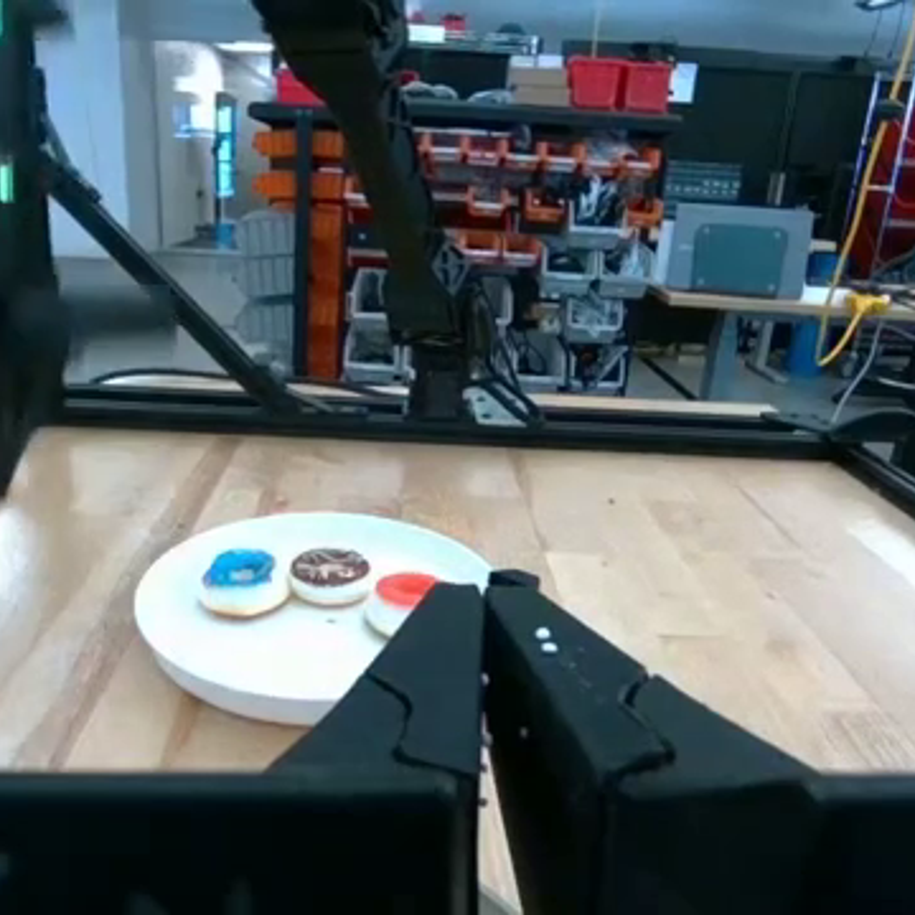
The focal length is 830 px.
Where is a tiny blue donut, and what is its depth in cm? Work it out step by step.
Pixel: (245, 568)
Endpoints: (209, 568), (273, 568)
Size in pixels = 273 - 209 = 64 px
Physical size ≈ 3.5 cm
Distance = focal length · physical size / size in pixels = 830 · 3.5 / 64 = 45.4 cm
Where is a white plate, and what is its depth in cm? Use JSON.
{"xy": [273, 664], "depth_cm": 39.6}
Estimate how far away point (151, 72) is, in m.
4.032
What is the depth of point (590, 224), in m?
2.053
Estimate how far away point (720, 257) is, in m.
2.036
